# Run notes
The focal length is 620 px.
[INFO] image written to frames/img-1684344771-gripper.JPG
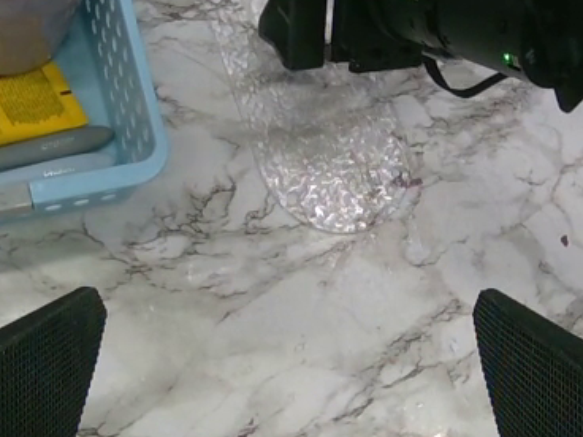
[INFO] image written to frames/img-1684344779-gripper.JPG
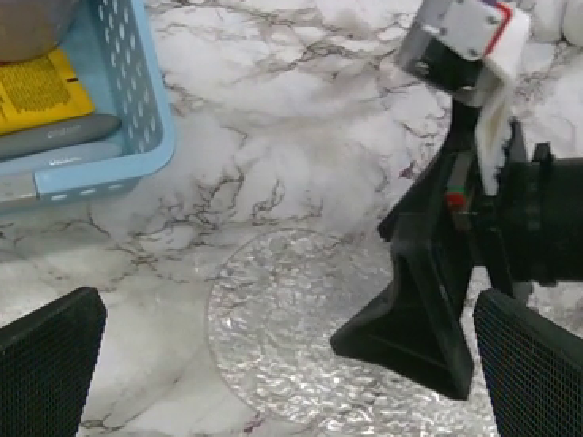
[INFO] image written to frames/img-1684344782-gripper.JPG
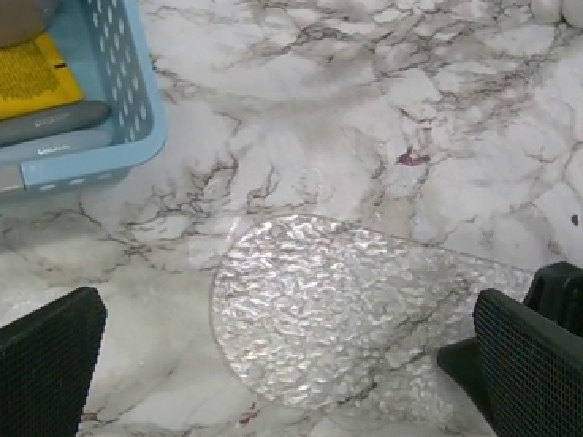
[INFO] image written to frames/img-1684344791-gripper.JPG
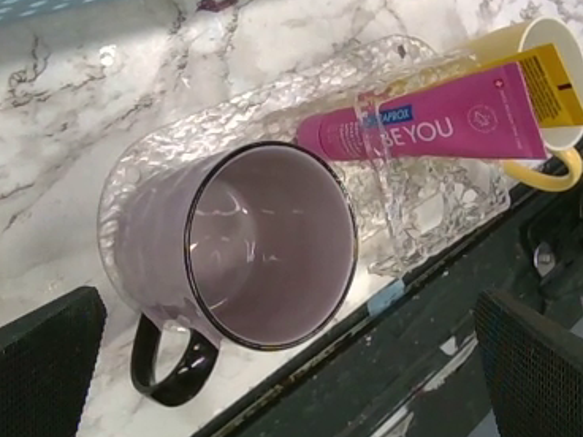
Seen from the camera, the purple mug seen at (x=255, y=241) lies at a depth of 342 millimeters.
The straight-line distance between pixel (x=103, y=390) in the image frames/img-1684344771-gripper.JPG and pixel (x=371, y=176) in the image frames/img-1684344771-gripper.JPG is 223 millimeters.
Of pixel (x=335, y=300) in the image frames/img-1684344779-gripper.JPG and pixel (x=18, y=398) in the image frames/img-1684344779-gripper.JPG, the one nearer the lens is pixel (x=18, y=398) in the image frames/img-1684344779-gripper.JPG.
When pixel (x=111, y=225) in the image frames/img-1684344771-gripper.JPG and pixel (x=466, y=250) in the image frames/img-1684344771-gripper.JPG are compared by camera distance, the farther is pixel (x=466, y=250) in the image frames/img-1684344771-gripper.JPG.
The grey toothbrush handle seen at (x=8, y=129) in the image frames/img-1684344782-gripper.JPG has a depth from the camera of 333 millimeters.
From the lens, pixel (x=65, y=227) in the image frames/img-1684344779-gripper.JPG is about 351 millimeters away.
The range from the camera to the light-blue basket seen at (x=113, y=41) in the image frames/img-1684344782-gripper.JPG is 324 millimeters.
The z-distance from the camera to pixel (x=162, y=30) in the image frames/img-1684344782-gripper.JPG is 390 millimeters.
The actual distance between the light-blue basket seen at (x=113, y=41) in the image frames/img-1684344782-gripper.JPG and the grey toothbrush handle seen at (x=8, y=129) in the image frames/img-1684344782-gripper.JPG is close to 73 millimeters.
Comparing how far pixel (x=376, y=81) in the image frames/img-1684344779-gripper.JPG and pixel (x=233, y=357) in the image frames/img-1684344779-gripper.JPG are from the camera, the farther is pixel (x=376, y=81) in the image frames/img-1684344779-gripper.JPG.
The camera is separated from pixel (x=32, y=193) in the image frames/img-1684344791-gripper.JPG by 295 millimeters.
